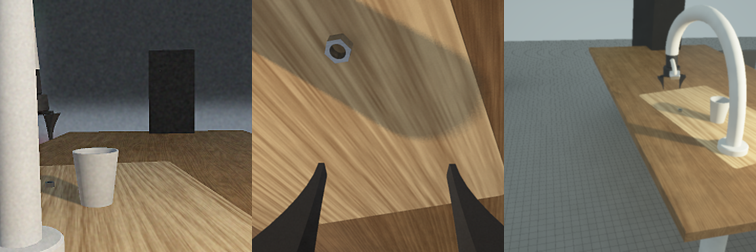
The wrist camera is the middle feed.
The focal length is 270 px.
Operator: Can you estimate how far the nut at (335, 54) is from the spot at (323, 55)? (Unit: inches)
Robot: Around 0.4 inches.
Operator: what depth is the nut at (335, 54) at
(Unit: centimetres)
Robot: Around 18.2 centimetres.
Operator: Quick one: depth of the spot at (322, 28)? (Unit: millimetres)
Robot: Around 174 millimetres.
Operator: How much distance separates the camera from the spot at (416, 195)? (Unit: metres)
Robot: Around 0.300 metres.
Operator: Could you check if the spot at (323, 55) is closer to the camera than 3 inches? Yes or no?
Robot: No.
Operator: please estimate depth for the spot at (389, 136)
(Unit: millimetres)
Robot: Around 238 millimetres.
